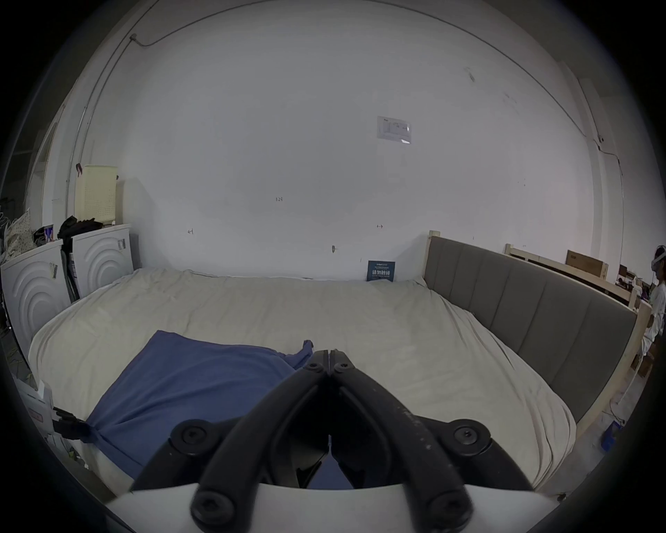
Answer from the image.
Find the distance between the surface at (240, 220) and the surface at (462, 233). (Unit: inches) A rough figure will do. Answer in JSON.
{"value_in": 59}
Need depth of the surface at (377, 157) from the camera. (Unit: inches) A rough figure will do. Answer in JSON.
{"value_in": 42}
Is the surface at (227, 386) more distant from the camera than 20 inches? Answer in JSON.
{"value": false}
am i right that the surface at (240, 220) is further from camera than the surface at (504, 312)
Answer in JSON.
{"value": true}
